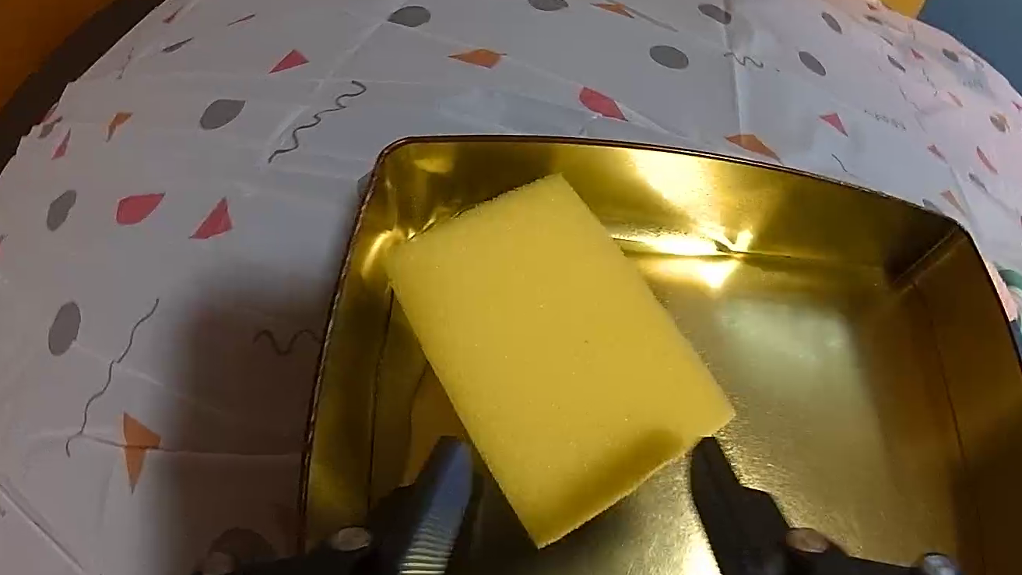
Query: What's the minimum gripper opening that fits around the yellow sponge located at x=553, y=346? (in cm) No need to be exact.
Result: 7
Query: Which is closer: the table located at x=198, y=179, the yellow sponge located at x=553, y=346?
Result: yellow sponge
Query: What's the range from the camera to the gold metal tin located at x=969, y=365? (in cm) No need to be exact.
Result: 18
